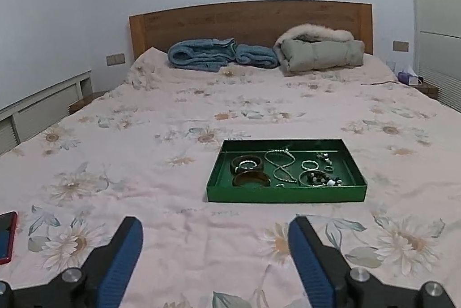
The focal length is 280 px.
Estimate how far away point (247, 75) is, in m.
1.583
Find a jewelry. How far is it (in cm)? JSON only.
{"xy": [245, 177], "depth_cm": 56.8}
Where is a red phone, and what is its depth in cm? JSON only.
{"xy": [2, 228], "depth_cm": 44.2}
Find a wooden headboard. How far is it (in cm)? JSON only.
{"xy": [250, 21], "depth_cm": 183.4}
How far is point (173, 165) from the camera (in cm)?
65.4
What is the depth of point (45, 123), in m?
1.599
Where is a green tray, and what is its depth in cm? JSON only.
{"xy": [220, 192], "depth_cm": 49.8}
